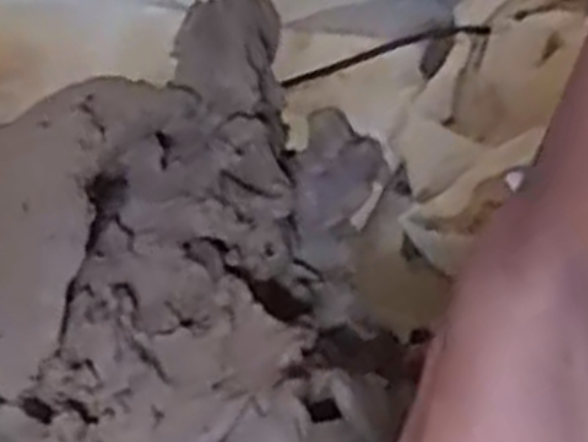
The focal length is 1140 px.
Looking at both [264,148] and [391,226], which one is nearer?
[264,148]

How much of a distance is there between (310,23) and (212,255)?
50.9 centimetres

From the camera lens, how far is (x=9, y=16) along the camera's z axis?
1091 mm

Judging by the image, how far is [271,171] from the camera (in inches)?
22.01

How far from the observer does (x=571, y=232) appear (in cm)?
38.2

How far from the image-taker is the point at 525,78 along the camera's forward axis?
2.792 ft

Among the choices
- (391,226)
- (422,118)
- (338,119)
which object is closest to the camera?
(338,119)

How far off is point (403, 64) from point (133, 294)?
467 mm

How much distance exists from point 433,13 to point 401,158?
232 mm

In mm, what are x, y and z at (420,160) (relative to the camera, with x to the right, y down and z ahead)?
(96, -47, 883)

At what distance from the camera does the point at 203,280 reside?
55.3 centimetres

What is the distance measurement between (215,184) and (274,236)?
0.04 meters

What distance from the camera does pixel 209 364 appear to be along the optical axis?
536 mm

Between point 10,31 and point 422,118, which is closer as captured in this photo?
point 422,118

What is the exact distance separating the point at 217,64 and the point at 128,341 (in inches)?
5.67

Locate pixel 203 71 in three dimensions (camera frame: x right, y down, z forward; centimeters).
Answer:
(-4.5, -7.4, 56.2)

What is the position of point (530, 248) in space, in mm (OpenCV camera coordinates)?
(79, 9, 395)

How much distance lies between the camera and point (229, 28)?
0.57 meters

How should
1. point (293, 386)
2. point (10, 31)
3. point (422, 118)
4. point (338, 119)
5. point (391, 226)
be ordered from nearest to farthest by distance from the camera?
point (293, 386)
point (338, 119)
point (391, 226)
point (422, 118)
point (10, 31)

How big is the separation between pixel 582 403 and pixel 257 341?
0.17 m

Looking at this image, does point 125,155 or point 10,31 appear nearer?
point 125,155

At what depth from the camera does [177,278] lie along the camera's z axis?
55.8 cm

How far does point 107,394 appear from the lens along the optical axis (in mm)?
536
